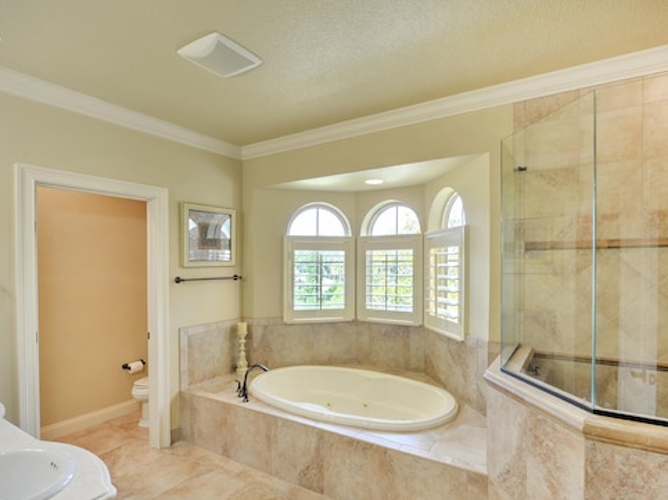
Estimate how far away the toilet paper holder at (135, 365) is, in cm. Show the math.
Edges: (121, 369), (147, 362)
Real size ≈ 25.1 cm
Size in the image = √((147 - 121)² + (369 - 362)²) = 27 px
Focal length ≈ 360 px
Distance from the camera = focal length × real size / size in the image = 360 × 25.1 / 27 = 334.7 cm
